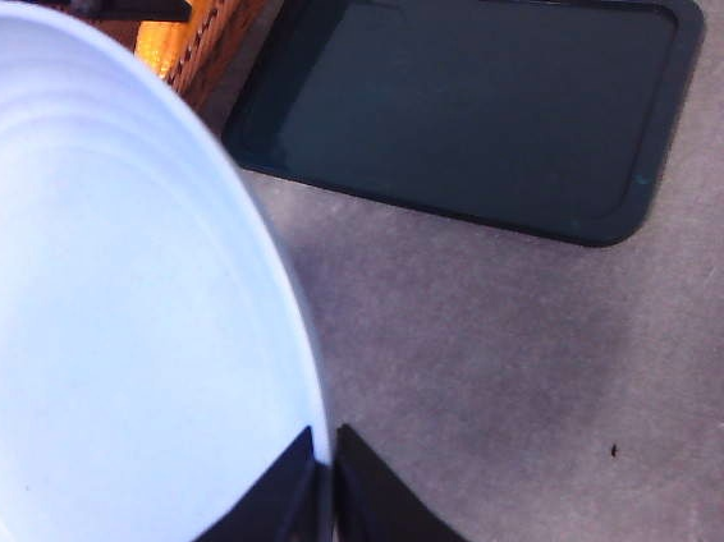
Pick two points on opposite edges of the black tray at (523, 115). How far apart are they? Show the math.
True size ≈ 26.7 cm
Edges: (265, 45), (671, 129)
Apparent size = √((671 − 265)² + (129 − 45)²) = 415 px
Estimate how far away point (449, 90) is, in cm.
35.7
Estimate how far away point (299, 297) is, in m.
0.105
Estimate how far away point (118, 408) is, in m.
0.159
